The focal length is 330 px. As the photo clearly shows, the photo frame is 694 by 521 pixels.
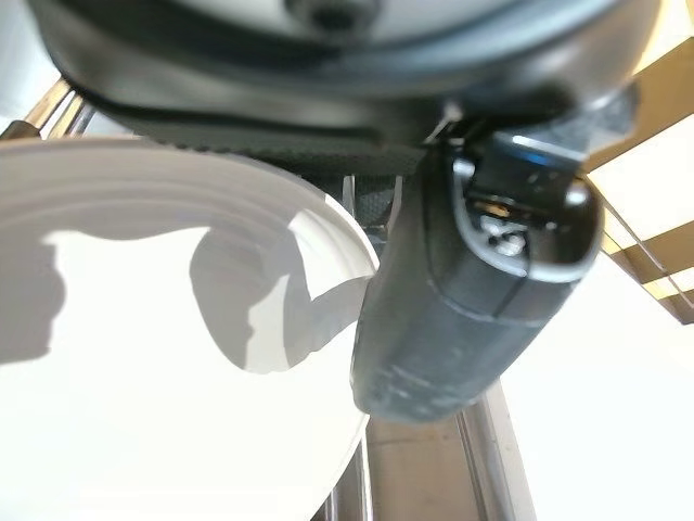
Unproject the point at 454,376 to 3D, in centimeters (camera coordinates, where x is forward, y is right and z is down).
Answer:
(6.4, 1.8, 1.9)

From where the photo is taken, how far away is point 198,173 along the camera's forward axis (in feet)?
0.318

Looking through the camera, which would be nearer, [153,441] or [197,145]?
[197,145]

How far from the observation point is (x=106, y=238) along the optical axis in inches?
4.18

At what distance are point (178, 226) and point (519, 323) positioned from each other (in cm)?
10.7

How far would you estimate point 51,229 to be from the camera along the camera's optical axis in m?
0.098

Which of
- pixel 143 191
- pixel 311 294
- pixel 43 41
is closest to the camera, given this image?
pixel 43 41

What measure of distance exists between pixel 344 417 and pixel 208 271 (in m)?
0.097

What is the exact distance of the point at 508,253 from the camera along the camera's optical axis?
4.8 cm

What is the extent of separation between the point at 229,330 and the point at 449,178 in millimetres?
118

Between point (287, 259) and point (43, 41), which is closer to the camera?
point (43, 41)

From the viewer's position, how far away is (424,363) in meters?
0.065

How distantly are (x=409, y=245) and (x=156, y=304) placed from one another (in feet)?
0.358

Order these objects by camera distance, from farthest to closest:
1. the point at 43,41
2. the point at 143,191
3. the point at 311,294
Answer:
the point at 311,294 > the point at 143,191 > the point at 43,41

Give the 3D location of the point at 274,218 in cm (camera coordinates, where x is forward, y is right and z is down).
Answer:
(11.6, -3.1, -2.0)

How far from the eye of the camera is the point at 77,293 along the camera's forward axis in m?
0.111

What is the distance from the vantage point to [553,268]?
4.8 centimetres

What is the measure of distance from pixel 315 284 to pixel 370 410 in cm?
6.6

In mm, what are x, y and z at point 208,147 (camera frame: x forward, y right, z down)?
(66, -30, -25)

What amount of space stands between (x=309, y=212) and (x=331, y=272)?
0.098 feet

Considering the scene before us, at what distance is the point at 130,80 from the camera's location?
0.160ft

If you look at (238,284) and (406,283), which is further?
(238,284)

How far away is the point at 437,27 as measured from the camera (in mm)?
41
